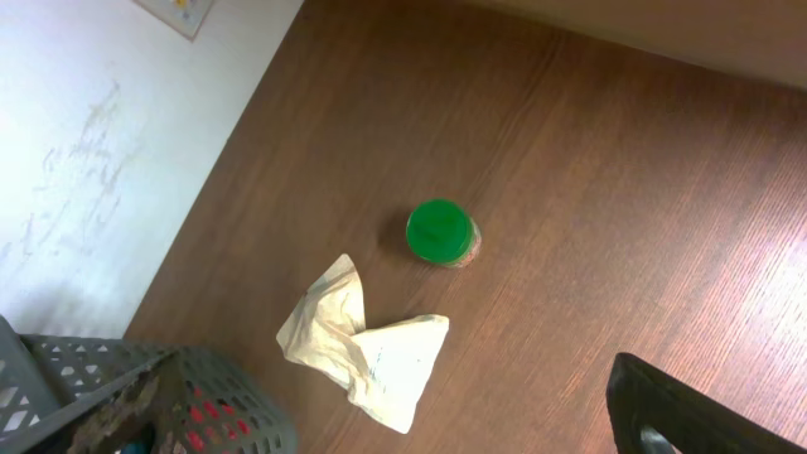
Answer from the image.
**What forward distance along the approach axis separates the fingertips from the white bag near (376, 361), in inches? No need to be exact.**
11 inches

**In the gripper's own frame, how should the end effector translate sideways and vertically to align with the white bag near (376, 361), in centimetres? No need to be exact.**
left 3 centimetres; down 25 centimetres

